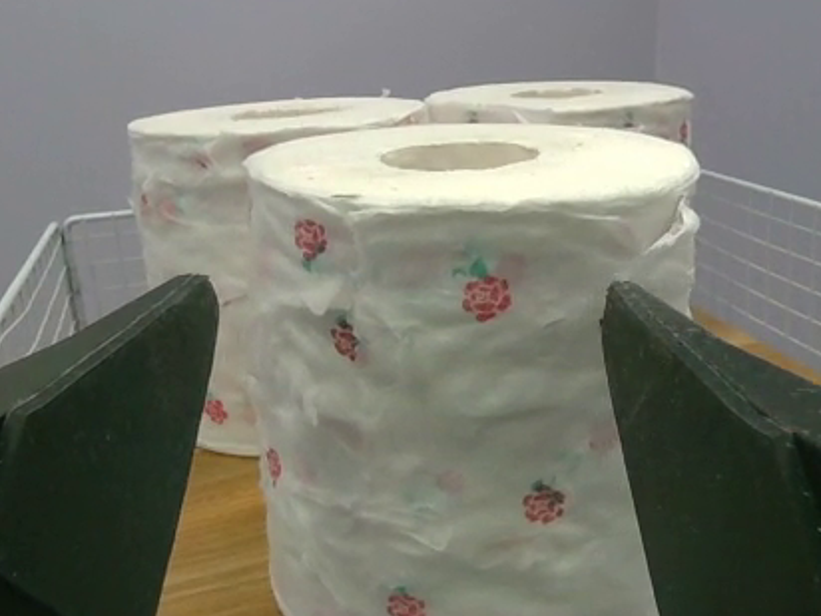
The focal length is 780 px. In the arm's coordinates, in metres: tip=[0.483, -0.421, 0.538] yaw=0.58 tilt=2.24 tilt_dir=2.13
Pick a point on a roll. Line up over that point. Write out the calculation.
Roll: pixel (455, 531)
Spot straight below the gripper: (402, 301)
Error right in the picture ≈ 0.009 m
Error up in the picture ≈ 0.000 m
Picture right, in the arm's axes = (cos(yaw), sin(yaw)) = (cos(0.58), sin(0.58)) = (0.836, 0.548)
Picture up, in the arm's axes = (-sin(yaw), cos(yaw)) = (-0.548, 0.836)
Move = error right · picture right + error up · picture up = 0.009 · (0.836, 0.548) + 0.000 · (-0.548, 0.836) = (0.008, 0.005) m
New position = tip + move = (0.483, -0.421) + (0.008, 0.005) = (0.491, -0.416) m
Distance to move = √(0.008² + 0.005²) = 0.009 m
Lined up before the move (within 0.02 m)? 0.009 < 0.02, so yes
